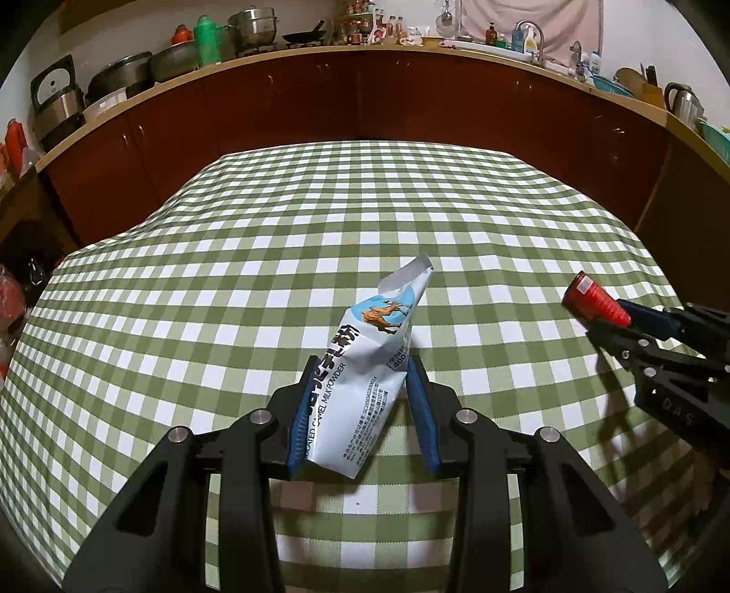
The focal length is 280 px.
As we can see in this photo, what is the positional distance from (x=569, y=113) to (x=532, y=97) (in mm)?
226

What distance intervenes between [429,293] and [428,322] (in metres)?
0.02

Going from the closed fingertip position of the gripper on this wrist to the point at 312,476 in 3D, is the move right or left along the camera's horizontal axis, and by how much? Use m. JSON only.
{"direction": "left", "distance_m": 0.024}

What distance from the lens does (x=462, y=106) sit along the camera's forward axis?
1300 millimetres

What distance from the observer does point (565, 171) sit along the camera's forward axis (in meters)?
1.23

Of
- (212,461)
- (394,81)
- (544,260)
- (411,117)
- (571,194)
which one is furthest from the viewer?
(411,117)

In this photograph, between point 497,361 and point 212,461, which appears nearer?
point 212,461

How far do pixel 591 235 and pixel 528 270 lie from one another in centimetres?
12.0

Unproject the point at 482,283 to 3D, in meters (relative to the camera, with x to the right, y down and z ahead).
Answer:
(0.077, -0.008, 0.176)

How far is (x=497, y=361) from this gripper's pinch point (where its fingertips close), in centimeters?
7.3

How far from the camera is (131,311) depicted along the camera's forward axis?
6.70 inches

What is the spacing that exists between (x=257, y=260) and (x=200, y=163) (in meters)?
1.07

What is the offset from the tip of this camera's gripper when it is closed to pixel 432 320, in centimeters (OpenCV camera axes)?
(3.9, -2.0, 2.9)

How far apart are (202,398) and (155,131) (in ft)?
3.60

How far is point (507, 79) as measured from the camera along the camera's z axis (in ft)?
3.39

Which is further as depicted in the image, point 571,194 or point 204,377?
point 571,194

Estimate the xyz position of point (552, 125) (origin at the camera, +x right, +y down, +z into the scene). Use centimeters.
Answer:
(102.8, -93.8, 108.1)

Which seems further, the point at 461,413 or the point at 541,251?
the point at 541,251

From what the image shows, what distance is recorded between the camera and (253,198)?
27.8 cm

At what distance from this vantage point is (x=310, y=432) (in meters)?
0.09

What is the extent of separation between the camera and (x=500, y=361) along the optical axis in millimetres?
139

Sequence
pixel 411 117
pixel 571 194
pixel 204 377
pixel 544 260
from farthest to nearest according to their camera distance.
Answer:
1. pixel 411 117
2. pixel 571 194
3. pixel 544 260
4. pixel 204 377

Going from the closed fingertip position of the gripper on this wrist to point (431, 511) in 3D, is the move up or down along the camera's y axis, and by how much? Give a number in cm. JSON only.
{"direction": "down", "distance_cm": 6.0}

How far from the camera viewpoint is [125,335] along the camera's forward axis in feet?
0.51

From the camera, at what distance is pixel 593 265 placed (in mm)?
185

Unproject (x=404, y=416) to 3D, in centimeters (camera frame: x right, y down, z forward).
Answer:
(1.8, 5.8, 12.5)

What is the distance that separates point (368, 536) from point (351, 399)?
0.07 m
